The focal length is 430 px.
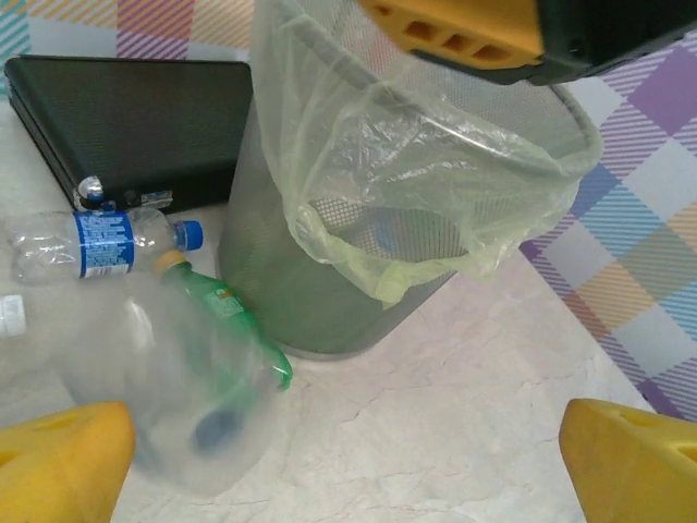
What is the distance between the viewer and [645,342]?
674 mm

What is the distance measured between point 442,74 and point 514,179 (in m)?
0.231

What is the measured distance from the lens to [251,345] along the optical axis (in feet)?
1.166

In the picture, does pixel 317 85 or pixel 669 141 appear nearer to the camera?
pixel 317 85

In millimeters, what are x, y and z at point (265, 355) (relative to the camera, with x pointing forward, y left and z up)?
(357, 64, -78)

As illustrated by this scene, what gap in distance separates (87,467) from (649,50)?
0.577 feet

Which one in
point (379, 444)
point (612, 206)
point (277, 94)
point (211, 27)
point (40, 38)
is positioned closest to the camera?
point (277, 94)

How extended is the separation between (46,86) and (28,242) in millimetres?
190

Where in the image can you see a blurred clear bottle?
(163, 403)

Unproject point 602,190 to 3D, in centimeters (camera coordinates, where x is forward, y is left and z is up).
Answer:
(69.1, -42.4, 11.9)

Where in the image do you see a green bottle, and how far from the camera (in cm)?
(234, 311), 35.5 cm

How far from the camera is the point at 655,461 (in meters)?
0.067

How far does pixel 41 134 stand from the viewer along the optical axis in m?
0.405

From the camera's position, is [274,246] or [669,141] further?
[669,141]

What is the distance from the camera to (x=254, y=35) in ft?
0.829

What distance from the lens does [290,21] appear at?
0.222 metres

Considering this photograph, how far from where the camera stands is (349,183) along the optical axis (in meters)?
0.223

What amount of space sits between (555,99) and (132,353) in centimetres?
41.8

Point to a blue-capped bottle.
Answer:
[104, 240]

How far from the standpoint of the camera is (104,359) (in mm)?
347
